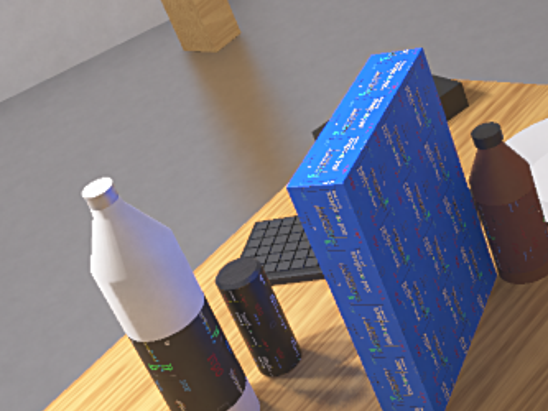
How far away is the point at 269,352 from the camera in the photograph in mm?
1140

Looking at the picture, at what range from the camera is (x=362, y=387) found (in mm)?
1100

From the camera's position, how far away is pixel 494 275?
3.815 ft

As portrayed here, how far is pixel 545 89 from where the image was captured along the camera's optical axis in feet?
4.781

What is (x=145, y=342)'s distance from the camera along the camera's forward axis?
1.031 m

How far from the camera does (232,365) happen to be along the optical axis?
3.558ft

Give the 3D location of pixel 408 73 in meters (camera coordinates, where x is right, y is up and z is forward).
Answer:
(0.125, 0.123, 0.997)

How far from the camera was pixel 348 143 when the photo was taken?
926 millimetres

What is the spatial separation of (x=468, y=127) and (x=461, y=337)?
45.0cm

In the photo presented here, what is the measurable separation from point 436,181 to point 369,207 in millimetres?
150

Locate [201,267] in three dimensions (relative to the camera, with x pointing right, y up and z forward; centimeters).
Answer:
(-9.6, -8.2, 140.4)

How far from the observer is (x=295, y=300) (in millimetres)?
1268

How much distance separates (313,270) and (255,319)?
18.1 cm
